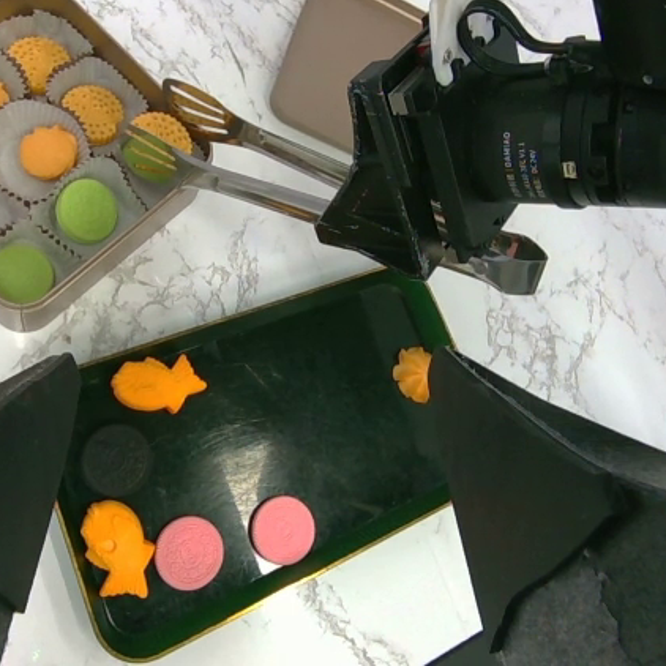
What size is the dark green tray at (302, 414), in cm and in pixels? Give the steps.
Physical size ~ 27.4 cm
Edge pixels: (65, 530), (423, 410)
Size in the image = sqrt((423 - 65)**2 + (530 - 410)**2) = 378 px
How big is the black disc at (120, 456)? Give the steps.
Physical size ~ 4.4 cm
Edge pixels: (91, 487), (142, 435)
Size in the image = sqrt((142 - 91)**2 + (487 - 435)**2) = 73 px
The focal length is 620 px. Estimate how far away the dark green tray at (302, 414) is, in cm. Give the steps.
Distance = focal length * physical size / size in the image = 620 * 27.4 / 378 = 44.9 cm
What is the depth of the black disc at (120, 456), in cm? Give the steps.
Distance = focal length * physical size / size in the image = 620 * 4.4 / 73 = 37.4 cm
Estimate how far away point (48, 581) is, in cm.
37.7
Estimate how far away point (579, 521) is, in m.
0.078
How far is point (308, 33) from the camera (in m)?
0.564
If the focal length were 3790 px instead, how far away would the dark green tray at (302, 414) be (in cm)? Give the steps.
Distance = focal length * physical size / size in the image = 3790 * 27.4 / 378 = 274.7 cm
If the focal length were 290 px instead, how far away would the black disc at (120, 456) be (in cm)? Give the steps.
Distance = focal length * physical size / size in the image = 290 * 4.4 / 73 = 17.5 cm
